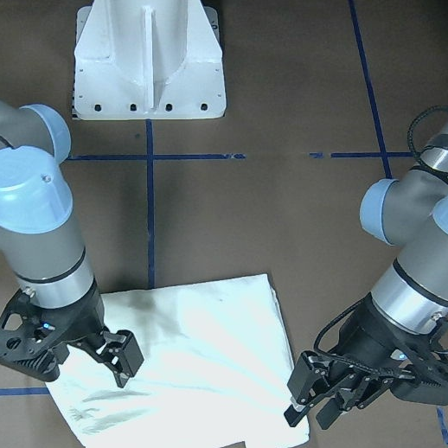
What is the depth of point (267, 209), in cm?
96.6
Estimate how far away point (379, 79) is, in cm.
109.3
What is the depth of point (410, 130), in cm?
103.6
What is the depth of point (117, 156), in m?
0.999
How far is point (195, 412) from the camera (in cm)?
80.4
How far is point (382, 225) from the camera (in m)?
0.737
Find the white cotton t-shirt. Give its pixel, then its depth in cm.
(217, 356), 82.3 cm
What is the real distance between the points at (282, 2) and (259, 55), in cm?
15.6
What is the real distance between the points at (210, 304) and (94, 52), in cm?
52.2
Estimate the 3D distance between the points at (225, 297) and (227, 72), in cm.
45.7
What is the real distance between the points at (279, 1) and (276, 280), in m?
0.624
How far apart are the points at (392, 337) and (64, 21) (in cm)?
88.6
